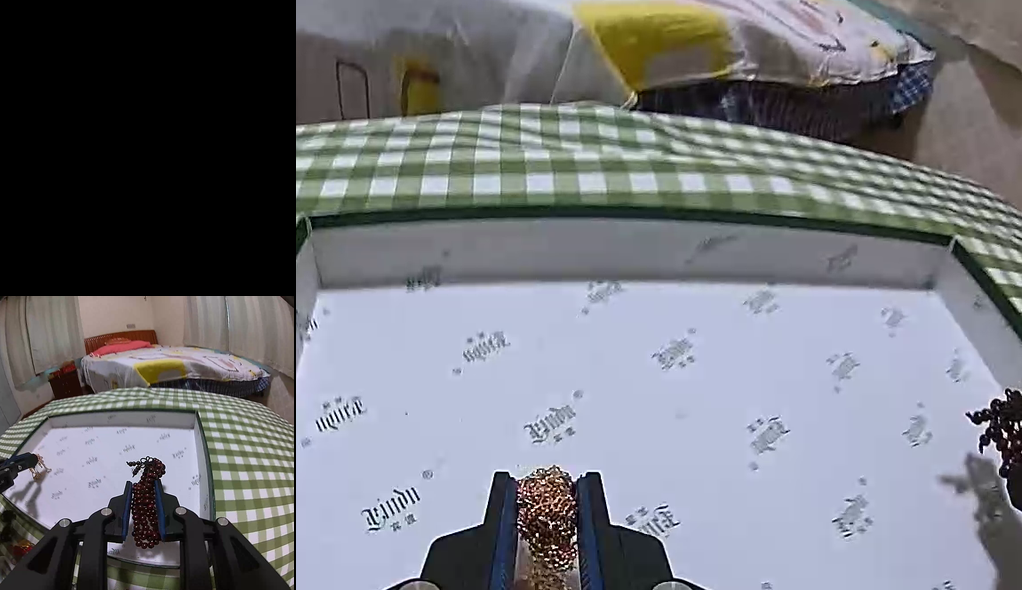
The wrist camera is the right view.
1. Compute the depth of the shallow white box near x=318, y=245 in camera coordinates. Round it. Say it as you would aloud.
nineteen centimetres
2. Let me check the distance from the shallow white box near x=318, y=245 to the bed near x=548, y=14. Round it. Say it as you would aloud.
thirty-four centimetres
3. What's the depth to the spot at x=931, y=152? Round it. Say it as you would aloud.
one hundred fifty-seven centimetres
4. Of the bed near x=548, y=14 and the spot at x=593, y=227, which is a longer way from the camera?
the bed near x=548, y=14
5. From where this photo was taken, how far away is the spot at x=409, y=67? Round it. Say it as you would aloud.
fifty-six centimetres
